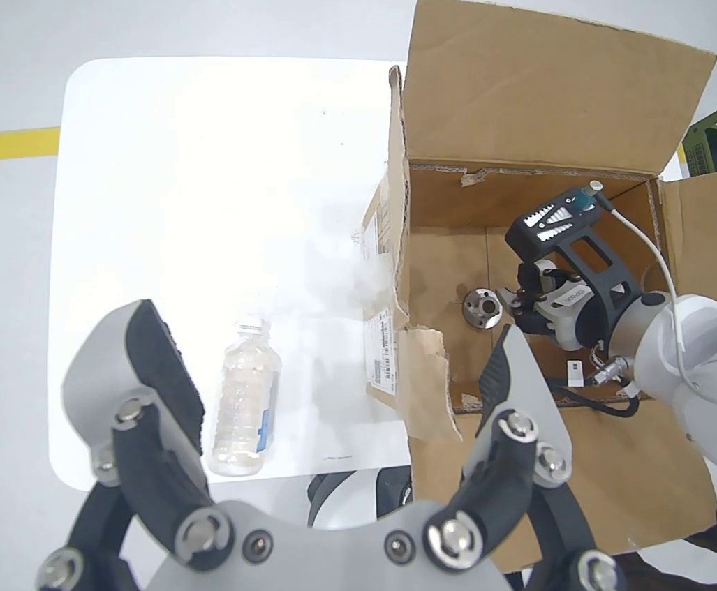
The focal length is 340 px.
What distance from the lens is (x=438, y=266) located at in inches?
18.50

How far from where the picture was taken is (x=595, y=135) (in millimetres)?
308

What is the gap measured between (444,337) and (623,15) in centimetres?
201.4

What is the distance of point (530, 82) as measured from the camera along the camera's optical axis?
0.894 ft

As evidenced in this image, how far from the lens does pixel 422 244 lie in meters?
0.472

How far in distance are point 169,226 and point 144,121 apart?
0.148 m

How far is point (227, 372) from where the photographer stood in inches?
15.14

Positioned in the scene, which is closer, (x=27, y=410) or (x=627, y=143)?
(x=627, y=143)

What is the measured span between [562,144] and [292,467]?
45.3 centimetres

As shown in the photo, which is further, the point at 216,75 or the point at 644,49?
the point at 216,75

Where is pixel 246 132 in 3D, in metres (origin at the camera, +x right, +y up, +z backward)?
(-0.145, 0.212, -0.430)

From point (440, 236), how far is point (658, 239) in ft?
0.785

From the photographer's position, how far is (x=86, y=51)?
38.68 inches

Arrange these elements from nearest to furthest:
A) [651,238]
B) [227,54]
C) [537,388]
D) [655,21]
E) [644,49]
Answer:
[537,388] < [644,49] < [651,238] < [227,54] < [655,21]

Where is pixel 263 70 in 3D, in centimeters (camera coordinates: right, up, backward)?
(-12.8, 30.3, -44.6)

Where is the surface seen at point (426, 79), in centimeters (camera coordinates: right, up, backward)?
(5.2, 16.5, -26.3)

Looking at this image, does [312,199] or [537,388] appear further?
[312,199]

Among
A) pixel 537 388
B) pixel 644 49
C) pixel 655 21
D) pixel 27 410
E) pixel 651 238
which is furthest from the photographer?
pixel 655 21

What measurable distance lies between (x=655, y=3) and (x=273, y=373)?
8.170 ft

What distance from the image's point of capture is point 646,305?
9.92 inches

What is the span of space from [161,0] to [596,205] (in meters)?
1.504

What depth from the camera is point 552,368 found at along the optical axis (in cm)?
46.2

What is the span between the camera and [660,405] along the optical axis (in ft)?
1.035
